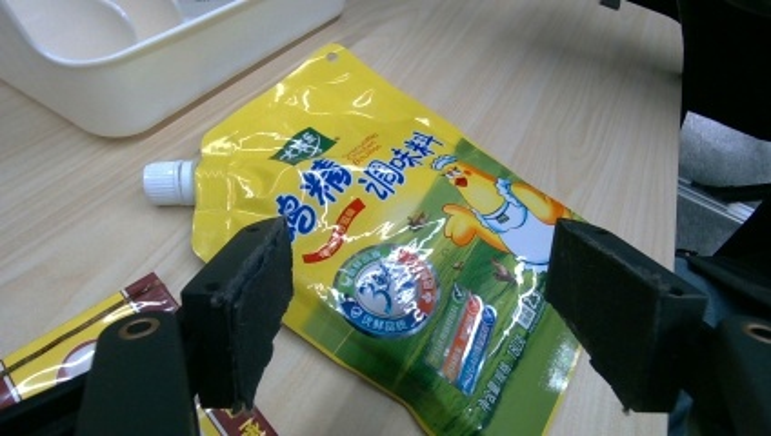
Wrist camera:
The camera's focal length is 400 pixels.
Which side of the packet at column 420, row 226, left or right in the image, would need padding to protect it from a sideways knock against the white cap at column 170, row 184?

Left.

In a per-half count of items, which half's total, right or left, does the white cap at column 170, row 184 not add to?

Right.

